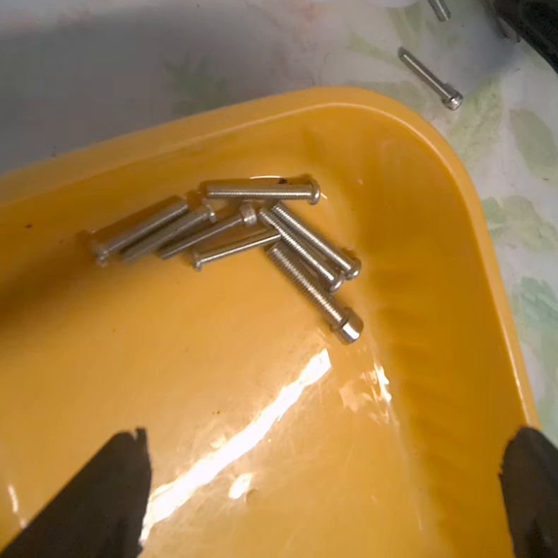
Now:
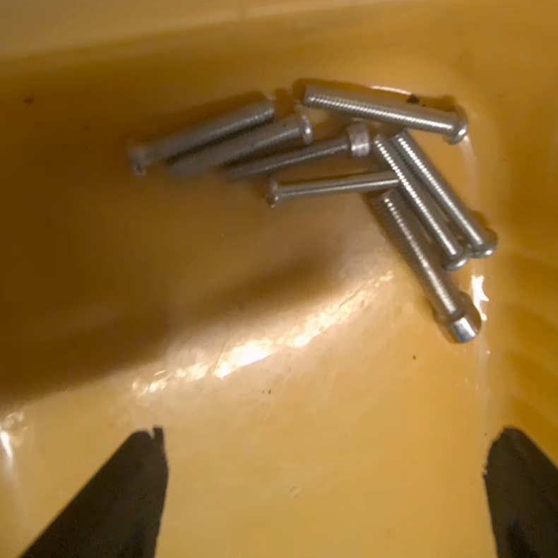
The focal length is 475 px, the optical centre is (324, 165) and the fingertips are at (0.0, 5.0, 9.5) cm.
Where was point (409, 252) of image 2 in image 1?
[300, 284]
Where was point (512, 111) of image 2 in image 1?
[345, 173]
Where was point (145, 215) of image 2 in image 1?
[108, 292]
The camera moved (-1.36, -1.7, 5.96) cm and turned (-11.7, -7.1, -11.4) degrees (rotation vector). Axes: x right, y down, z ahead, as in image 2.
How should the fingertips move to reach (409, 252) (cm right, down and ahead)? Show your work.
Match in image 1: (300, 284)
Lens distortion: small, but non-square pixels can throw off triangulation
Estimated depth ≈ 13.0 cm
Right of the camera ≈ 2.3 cm
Down from the camera ≈ 2.2 cm
From the fingertips = (right, down, depth) - fingertips = (2.3, 2.2, 13.0) - (0.0, 5.0, 9.5) = (2.3, -2.8, 3.5) cm
Between the fingers? no
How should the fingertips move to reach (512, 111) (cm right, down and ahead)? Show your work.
Match in image 1: (345, 173)
Lens distortion: small
With the camera's turn undone = (345, 173) rotated by (11.7, 7.1, 11.4) degrees = (413, 85)
Parallax in x = 413 - 512 = -99 px
Pixels from centre = 413 - 324 = 89 px
Depth = (focal length · move right - pixels from centre · move ahead) / parallax = (475 · (-1.36) - 89 · 5.96) / (-99) = (-646 - 530.44) / (-99) = -1176.44 / (-99) = 11.9 cm
Right of the camera = (x - centre x) · depth / focal length = (512 - 324) · 11.9 / 475 = 4.7 cm
Down from the camera = (y - centre y) · depth / focal length = (111 - 165) · 11.9 / 475 = -1.4 cm
From the fingertips = (right, down, depth) - fingertips = (4.7, -1.4, 11.9) - (0.0, 5.0, 9.5) = (4.7, -6.4, 2.4) cm
Between the fingers? no
